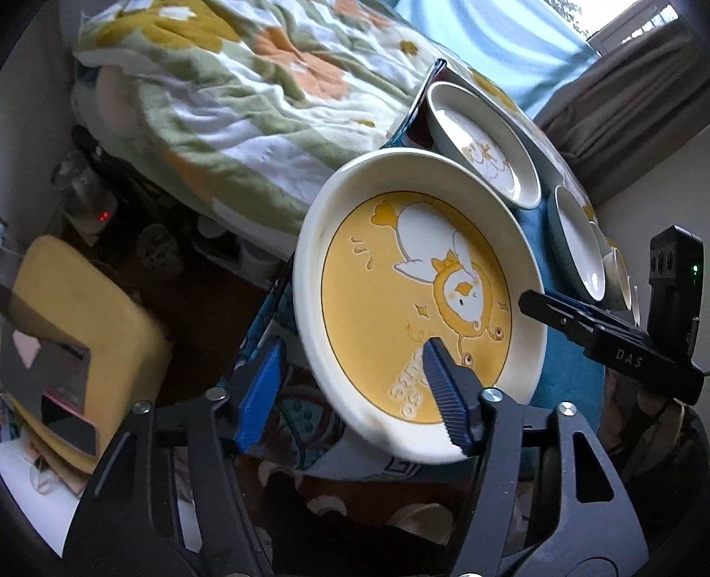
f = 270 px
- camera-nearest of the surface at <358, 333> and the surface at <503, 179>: The surface at <358, 333>.
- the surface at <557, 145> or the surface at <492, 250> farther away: The surface at <557, 145>.
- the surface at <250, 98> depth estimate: 35.5 centimetres.
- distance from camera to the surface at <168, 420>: 6.0 centimetres.
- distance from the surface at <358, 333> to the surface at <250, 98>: 41.5 centimetres.
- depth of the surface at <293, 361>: 13.1 centimetres.
